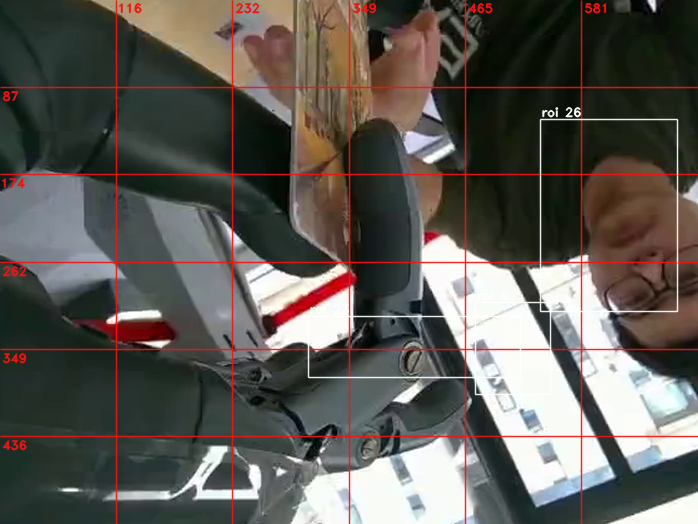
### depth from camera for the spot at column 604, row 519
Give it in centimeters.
316

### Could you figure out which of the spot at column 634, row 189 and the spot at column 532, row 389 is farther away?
spot at column 532, row 389

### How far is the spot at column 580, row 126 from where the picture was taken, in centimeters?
76

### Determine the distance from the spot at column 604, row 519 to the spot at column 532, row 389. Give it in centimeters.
85

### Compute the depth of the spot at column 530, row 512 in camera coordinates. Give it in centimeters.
335

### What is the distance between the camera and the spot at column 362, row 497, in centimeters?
371

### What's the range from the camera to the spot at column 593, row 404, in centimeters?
338

